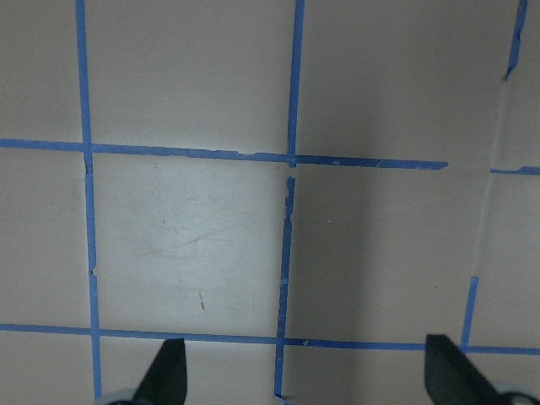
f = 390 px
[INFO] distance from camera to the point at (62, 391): 0.53 meters
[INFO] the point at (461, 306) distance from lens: 0.50 meters
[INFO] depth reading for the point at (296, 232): 0.48 meters
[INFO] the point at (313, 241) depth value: 0.49 meters
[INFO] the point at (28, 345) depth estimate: 0.51 meters
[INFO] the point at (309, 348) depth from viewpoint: 0.52 meters
